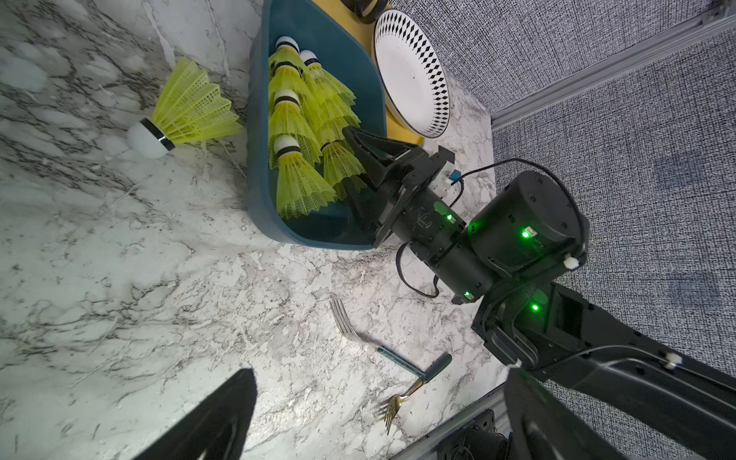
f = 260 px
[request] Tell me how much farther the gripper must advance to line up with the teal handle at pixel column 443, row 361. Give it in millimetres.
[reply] 250 millimetres
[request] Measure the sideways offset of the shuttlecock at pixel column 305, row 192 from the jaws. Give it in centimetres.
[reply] Left by 6.9 centimetres
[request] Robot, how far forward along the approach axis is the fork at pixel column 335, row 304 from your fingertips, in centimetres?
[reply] 18.4 centimetres
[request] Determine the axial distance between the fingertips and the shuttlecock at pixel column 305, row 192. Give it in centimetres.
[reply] 18.2 centimetres
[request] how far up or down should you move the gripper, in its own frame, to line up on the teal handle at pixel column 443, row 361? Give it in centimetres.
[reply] Down by 30.6 centimetres
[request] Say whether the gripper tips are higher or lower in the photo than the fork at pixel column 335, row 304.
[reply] Lower
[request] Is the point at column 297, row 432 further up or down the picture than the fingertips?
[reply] Down
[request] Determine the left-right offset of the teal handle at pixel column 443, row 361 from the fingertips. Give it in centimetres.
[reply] Right by 12.1 centimetres
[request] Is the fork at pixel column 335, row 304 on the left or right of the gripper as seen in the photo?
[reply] Left
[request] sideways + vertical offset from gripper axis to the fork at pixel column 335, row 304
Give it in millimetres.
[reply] Left by 48 millimetres / down by 127 millimetres
